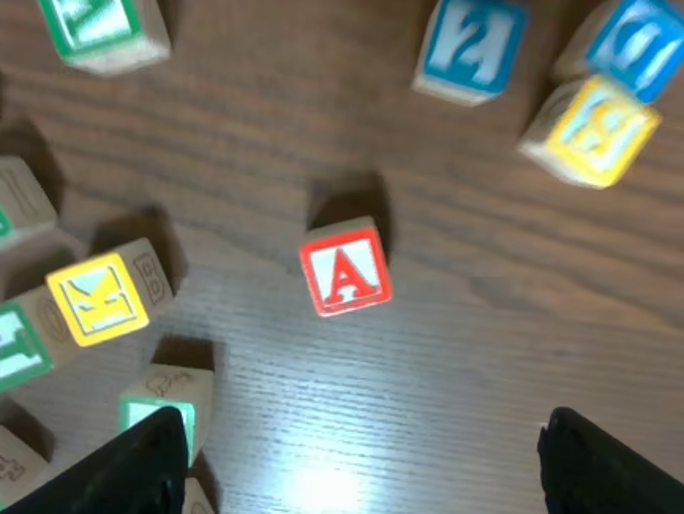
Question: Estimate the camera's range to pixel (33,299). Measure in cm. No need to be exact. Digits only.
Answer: 20

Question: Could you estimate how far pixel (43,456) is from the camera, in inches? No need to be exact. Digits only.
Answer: 10

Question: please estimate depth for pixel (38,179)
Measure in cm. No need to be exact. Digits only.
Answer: 22

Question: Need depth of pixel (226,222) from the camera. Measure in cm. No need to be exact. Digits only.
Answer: 22

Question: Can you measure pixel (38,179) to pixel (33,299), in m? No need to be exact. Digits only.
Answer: 0.05

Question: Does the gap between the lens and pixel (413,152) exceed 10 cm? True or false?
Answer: True.

